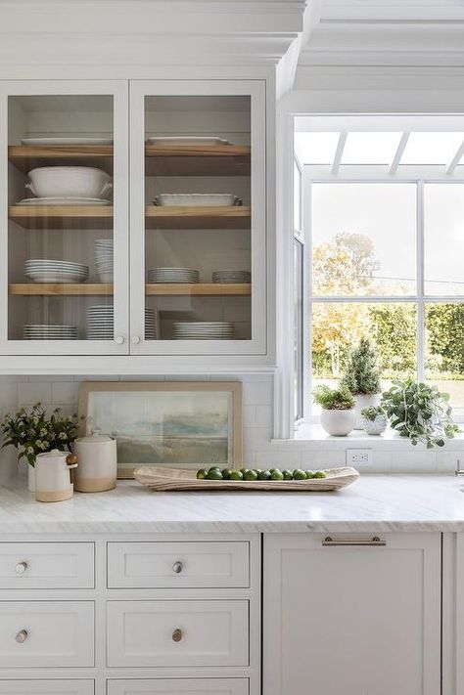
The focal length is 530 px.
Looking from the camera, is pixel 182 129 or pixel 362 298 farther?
pixel 362 298

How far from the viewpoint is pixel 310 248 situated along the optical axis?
2.46 m

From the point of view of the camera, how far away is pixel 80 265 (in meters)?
1.83

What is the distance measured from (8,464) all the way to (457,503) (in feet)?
5.46

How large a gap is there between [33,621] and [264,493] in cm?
83

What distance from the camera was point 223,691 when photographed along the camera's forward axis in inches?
63.9

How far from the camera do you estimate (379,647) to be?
1.61 m

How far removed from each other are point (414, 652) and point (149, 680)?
81 cm

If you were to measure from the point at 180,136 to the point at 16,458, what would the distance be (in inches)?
55.4

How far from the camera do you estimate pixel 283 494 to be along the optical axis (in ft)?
6.18

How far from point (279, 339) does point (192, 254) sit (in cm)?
55

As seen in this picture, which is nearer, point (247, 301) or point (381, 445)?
point (247, 301)

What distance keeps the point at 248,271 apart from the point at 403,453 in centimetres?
103

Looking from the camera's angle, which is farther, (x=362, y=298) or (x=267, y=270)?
(x=362, y=298)

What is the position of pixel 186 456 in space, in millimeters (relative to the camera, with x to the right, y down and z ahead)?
(-182, 436, 2141)

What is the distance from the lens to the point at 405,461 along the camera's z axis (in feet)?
7.23

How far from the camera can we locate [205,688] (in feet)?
5.31

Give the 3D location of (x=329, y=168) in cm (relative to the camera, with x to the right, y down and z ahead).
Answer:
(45, -82, 246)

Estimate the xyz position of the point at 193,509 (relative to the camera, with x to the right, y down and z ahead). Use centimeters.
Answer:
(-12, 52, 171)

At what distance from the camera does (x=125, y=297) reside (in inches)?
71.2

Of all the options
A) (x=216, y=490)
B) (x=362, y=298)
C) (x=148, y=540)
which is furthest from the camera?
(x=362, y=298)

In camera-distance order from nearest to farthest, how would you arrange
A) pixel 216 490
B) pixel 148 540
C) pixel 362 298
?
pixel 148 540 → pixel 216 490 → pixel 362 298

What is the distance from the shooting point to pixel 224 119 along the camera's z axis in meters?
1.83
